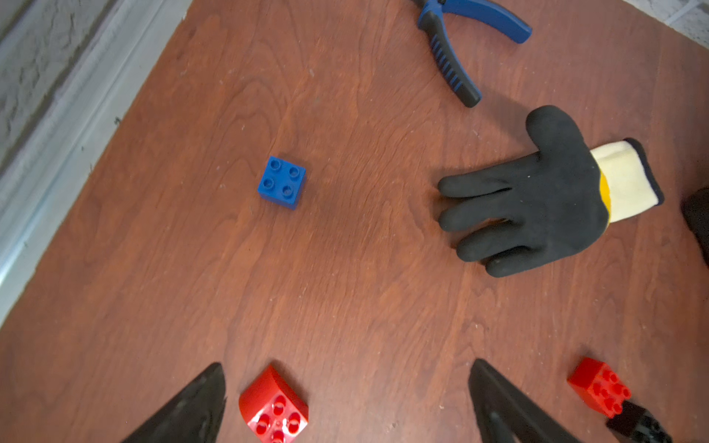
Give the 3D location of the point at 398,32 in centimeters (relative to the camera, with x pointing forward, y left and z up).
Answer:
(26.8, -5.4, 19.8)

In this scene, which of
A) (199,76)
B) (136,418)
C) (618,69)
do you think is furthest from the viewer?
(618,69)

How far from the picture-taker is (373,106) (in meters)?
0.251

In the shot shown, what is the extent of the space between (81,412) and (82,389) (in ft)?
0.053

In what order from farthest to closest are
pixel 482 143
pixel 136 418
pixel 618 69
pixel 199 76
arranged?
pixel 618 69 > pixel 482 143 > pixel 199 76 > pixel 136 418

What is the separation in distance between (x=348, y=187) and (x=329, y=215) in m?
0.032

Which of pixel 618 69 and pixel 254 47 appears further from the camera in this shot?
pixel 618 69

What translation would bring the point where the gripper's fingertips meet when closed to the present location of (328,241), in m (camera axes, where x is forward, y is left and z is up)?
(0.130, 0.019, 0.039)

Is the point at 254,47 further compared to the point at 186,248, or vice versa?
the point at 254,47

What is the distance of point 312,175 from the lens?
23.2cm

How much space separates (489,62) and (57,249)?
442 mm

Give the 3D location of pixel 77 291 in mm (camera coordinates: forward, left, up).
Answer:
(194, 213, -46)

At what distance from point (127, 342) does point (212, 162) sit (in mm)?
152

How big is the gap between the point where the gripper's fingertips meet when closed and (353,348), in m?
0.131

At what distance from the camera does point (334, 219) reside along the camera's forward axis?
0.751 ft

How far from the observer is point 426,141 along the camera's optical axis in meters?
0.253

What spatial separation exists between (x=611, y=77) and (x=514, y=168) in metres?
0.204

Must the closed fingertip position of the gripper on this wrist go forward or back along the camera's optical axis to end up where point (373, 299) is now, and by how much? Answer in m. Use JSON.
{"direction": "forward", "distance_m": 0.129}

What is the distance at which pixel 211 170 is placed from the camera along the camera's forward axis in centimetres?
22.1

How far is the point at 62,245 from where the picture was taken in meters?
0.197

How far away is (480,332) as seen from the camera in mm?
235

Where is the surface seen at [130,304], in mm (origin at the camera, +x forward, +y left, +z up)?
(200, 175, -57)

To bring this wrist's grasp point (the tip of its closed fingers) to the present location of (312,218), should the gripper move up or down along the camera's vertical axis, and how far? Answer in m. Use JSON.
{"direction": "up", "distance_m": 0.058}

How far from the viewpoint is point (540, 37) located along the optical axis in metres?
0.296

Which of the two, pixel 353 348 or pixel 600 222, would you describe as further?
pixel 600 222

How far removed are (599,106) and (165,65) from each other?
0.470m

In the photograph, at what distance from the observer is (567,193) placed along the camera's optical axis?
9.95 inches
